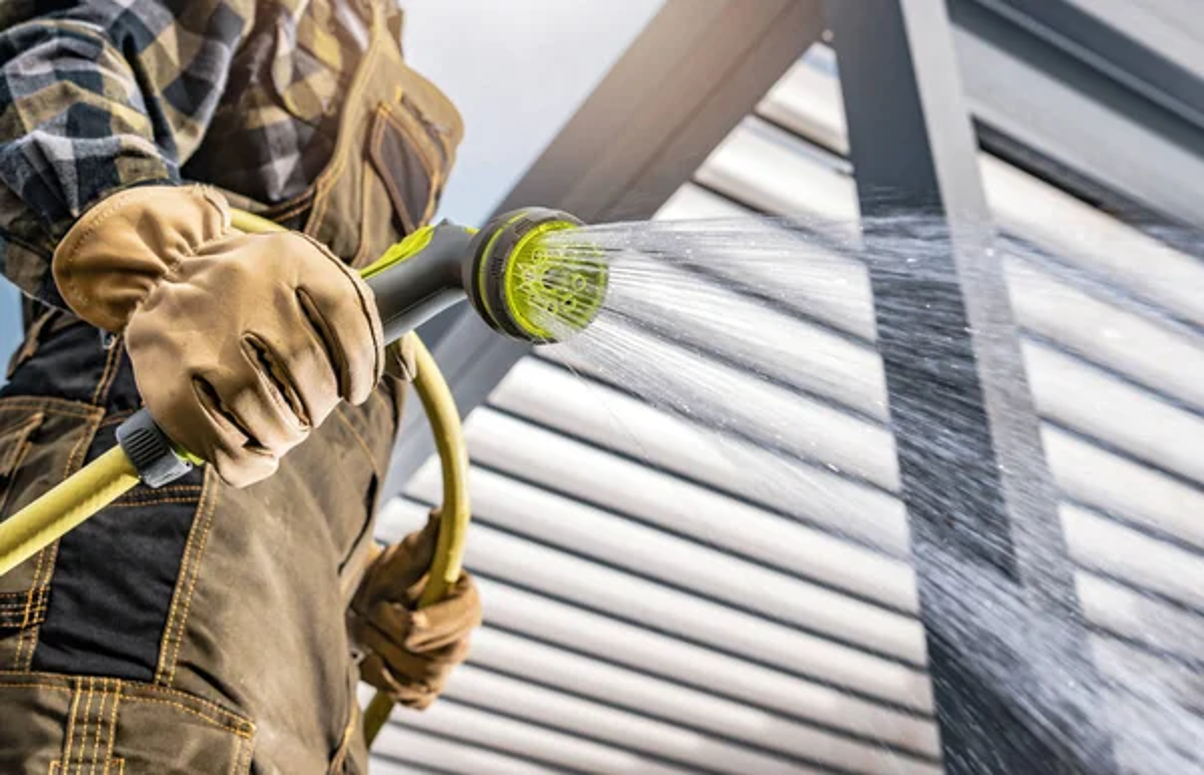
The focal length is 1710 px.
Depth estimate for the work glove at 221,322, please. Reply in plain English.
Judging by eye, the work glove at 221,322 is 86.8 centimeters from the camera.
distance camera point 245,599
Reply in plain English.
Point 245,599 is at a depth of 104.7 centimeters.
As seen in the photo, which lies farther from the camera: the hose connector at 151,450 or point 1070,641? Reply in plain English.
Between the hose connector at 151,450 and point 1070,641, the more distant from the lens is point 1070,641.
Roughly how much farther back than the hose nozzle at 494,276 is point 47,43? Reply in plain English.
The front-to-back separation from the hose nozzle at 494,276 back to point 47,43 is 16.2 centimeters.
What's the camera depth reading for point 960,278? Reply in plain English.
The distance from the camera to point 960,278 is 114.4 centimeters.
